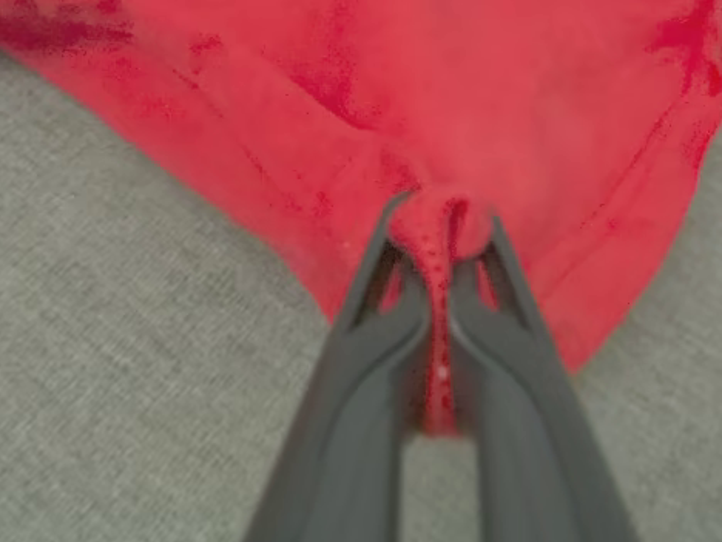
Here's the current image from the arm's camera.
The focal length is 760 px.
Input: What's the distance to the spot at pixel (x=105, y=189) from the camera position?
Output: From the viewpoint of this photo, the spot at pixel (x=105, y=189) is 19 centimetres away.
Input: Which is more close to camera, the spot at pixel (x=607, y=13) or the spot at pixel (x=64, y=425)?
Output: In the depth comparison of the spot at pixel (x=607, y=13) and the spot at pixel (x=64, y=425), the closer one is the spot at pixel (x=64, y=425).
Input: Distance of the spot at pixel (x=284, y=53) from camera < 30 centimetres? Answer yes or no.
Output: yes
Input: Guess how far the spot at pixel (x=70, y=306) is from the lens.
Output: The camera sees the spot at pixel (x=70, y=306) at a depth of 18 centimetres.
